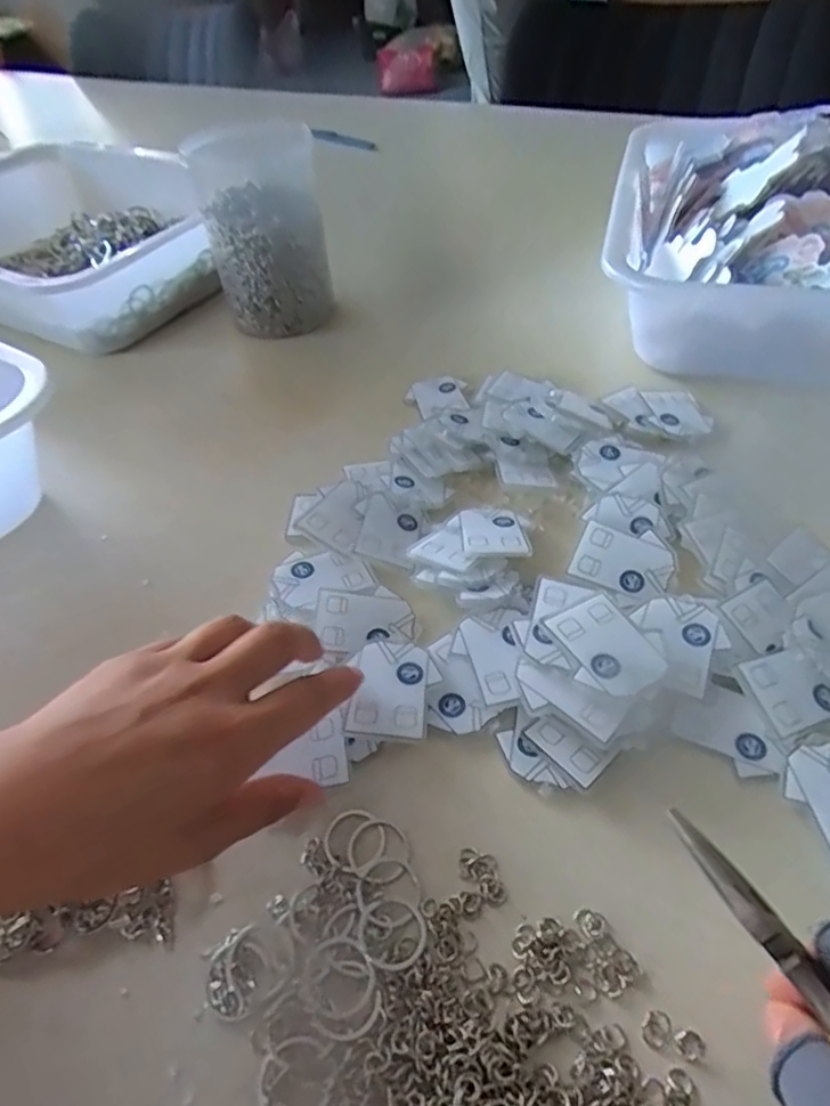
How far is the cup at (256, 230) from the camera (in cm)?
52.9
